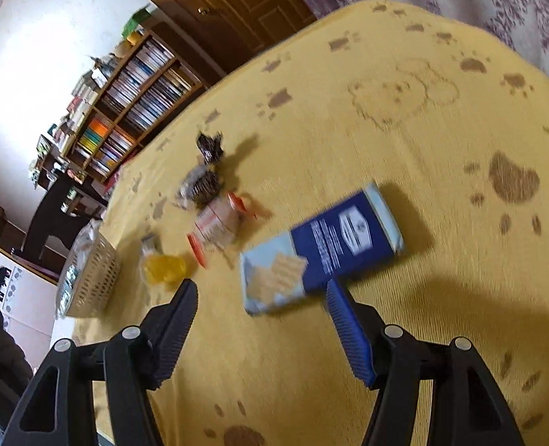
How much farther off is the spot at column 95, row 272 than the spot at column 371, row 52 in cm? Format: JSON
Answer:
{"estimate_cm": 4.2}
How much farther off is the spot at column 189, row 405 than the spot at column 444, row 236 in cm? Format: JSON
Answer:
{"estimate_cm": 4.2}
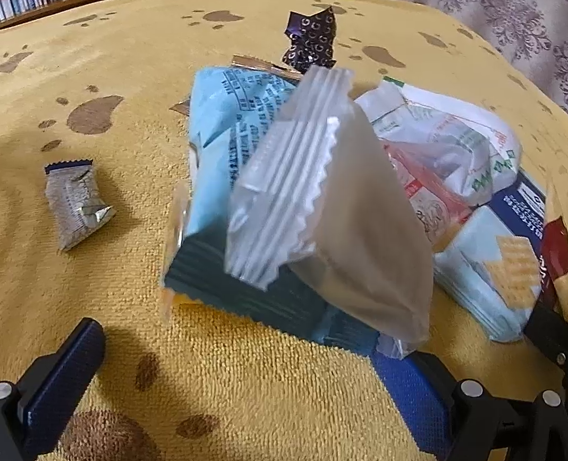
How much farther off is the spot at column 152, row 25 than the spot at column 114, row 184 in cm? Format: JSON
Answer:
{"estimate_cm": 11.8}
How much farther off is the spot at column 15, row 50 than the spot at column 183, row 459 in cm? Format: JSON
Answer:
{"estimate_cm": 13.7}
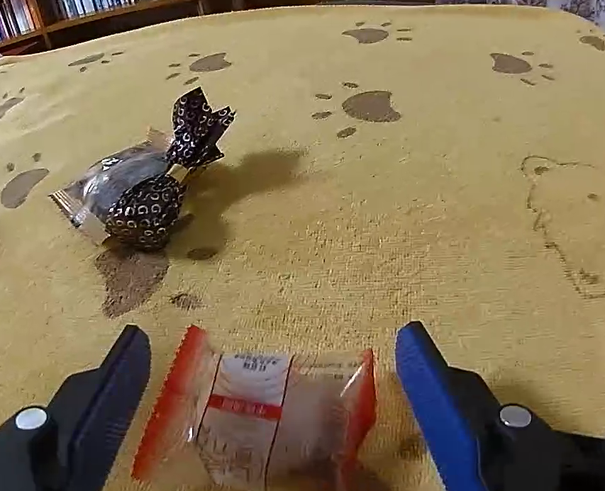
How much farther off is the spot at column 157, row 4 than the spot at column 507, row 346 in cm? Format: JSON
Answer:
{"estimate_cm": 127.7}
